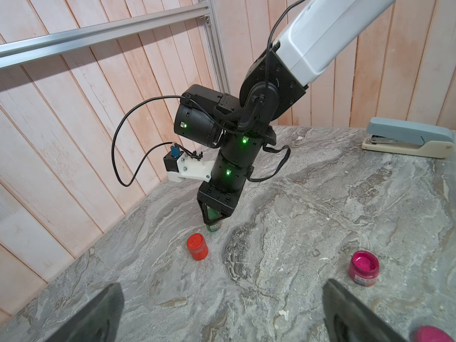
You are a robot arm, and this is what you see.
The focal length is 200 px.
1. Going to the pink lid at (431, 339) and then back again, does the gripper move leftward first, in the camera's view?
No.
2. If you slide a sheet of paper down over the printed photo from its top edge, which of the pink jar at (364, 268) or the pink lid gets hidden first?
The pink jar.
